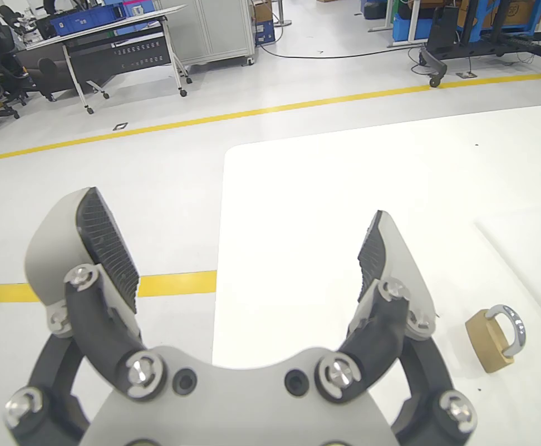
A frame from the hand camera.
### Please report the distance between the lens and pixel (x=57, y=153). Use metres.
I'd say 1.99 m.

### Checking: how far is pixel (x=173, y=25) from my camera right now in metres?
The depth is 2.54 m.

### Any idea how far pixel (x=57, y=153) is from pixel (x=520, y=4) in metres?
Estimated: 4.30 m.

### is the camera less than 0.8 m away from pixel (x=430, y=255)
yes

